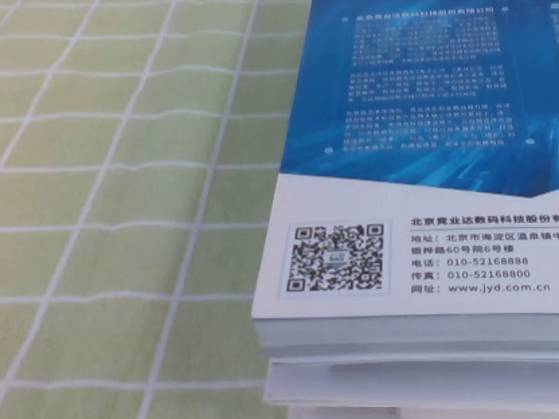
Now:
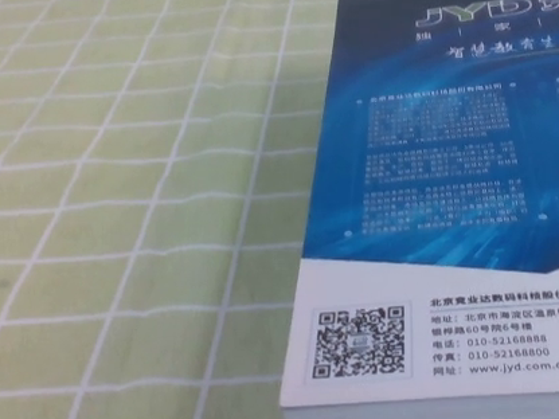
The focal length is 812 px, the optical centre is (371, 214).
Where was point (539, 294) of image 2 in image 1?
[523, 218]
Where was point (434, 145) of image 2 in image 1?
[421, 66]
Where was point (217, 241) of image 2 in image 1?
[191, 158]
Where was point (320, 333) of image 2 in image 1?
[296, 248]
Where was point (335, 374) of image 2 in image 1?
[310, 288]
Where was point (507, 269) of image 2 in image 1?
[491, 191]
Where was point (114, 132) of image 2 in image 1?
[87, 43]
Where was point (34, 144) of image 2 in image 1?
[2, 52]
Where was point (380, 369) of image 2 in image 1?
[357, 285]
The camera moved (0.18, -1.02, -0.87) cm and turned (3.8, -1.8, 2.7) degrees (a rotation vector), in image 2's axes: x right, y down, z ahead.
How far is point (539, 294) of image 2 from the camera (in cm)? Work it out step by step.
Match in image 1: (523, 218)
Lens distortion: small
Without the rotation = (523, 218) rotated by (-3.8, 1.8, -2.7) degrees = (551, 264)
Parallax in y = 264 - 294 = -30 px
Pixels from centre = 264 - 214 = 50 px
Depth = (focal length * move down - pixels from centre * move ahead) / parallax = (812 * (-1.02) - 50 * (-0.87)) / (-30) = (-828.24 - (-43.5)) / (-30) = -784.74 / (-30) = 26.2 cm
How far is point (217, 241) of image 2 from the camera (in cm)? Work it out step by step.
Match in image 1: (191, 158)
Lens distortion: small
Without the rotation = (191, 158) rotated by (-3.8, 1.8, -2.7) degrees = (217, 220)
Parallax in y = 220 - 241 = -21 px
Pixels from centre = 220 - 214 = 6 px
Depth = (focal length * move down - pixels from centre * move ahead) / parallax = (812 * (-1.02) - 6 * (-0.87)) / (-21) = (-828.24 - (-5.22)) / (-21) = -823.02 / (-21) = 39.2 cm
